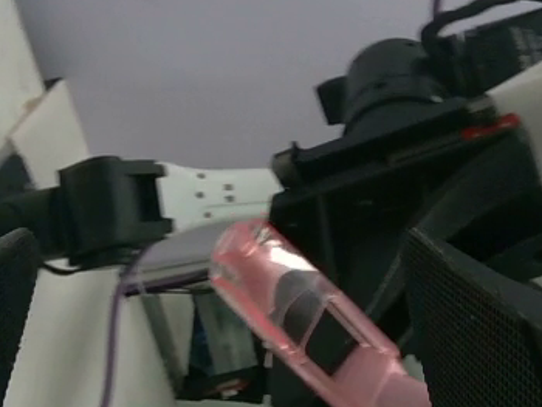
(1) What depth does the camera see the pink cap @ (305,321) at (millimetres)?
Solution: 194mm
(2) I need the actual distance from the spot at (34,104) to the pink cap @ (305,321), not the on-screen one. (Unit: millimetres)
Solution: 570mm
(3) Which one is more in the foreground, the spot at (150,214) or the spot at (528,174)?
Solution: The spot at (528,174)
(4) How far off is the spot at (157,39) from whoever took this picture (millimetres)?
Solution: 731mm
